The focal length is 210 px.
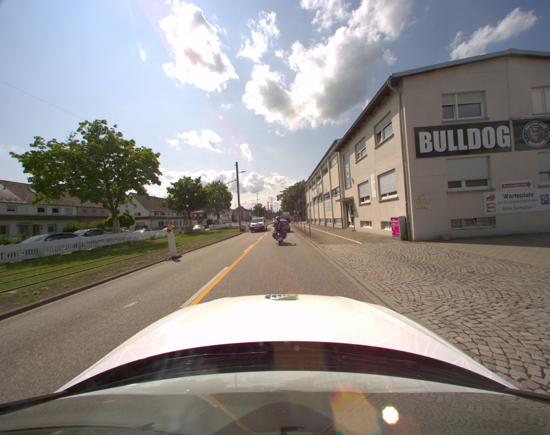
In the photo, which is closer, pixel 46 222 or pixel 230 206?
pixel 46 222

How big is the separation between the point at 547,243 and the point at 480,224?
2.46 meters

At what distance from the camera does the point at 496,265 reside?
4.84 meters

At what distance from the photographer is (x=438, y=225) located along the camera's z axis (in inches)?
367

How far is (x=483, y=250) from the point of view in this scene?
6624 mm

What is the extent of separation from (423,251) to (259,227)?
20.9m

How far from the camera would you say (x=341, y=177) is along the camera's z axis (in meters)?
19.3

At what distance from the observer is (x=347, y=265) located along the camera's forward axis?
6.27 metres

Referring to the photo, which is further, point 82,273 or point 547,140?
point 547,140

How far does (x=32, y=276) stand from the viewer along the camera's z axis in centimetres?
717

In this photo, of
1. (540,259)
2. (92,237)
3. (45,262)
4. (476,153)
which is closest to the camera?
(540,259)

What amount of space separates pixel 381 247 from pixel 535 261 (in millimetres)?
4013

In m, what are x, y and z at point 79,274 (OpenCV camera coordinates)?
(-7.33, 2.11, 7.58)

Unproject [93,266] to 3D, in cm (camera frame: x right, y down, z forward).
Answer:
(-824, 220, 917)

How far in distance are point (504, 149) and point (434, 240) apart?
17.3 feet

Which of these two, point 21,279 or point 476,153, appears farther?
point 476,153

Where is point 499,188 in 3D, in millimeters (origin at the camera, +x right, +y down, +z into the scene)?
(9977, -1249, 9298)

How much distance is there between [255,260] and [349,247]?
14.3ft

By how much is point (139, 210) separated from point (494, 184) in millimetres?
61875

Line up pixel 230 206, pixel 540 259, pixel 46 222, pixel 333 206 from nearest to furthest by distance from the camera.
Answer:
pixel 540 259, pixel 333 206, pixel 46 222, pixel 230 206

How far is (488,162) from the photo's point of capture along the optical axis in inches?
369

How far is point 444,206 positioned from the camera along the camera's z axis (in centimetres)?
933

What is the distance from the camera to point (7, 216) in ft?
82.4
